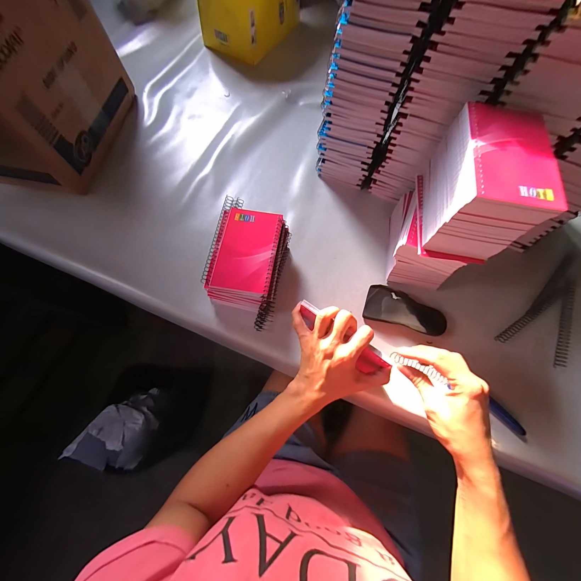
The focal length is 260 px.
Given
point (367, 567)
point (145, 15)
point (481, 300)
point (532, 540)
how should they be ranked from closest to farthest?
point (367, 567), point (481, 300), point (145, 15), point (532, 540)

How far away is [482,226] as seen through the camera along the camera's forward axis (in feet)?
0.917

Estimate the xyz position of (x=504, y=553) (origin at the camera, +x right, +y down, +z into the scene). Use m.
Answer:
(0.195, 0.239, 0.238)

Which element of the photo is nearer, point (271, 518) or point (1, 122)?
point (271, 518)

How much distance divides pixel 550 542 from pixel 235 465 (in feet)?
5.233

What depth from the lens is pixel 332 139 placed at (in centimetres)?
43.7

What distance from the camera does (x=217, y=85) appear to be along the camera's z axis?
59.6cm

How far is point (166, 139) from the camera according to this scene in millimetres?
533

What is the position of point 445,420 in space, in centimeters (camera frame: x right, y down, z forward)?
(15.9, 13.3, 26.9)

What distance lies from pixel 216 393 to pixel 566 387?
1.070 metres

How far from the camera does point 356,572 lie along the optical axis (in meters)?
0.221

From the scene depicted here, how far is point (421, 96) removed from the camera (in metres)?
0.335

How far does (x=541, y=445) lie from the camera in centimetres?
34.1

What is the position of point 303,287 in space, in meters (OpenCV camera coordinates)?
(0.021, -0.005, 0.428)

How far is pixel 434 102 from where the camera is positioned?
13.12 inches

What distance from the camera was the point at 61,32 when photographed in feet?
1.284

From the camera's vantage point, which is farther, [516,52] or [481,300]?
[481,300]

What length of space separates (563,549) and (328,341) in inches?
63.56

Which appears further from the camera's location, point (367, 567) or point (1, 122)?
point (1, 122)

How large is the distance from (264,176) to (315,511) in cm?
53.0

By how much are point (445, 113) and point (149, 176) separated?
50.3cm

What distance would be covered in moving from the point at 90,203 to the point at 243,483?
525 mm

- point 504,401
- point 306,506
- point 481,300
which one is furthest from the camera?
point 481,300
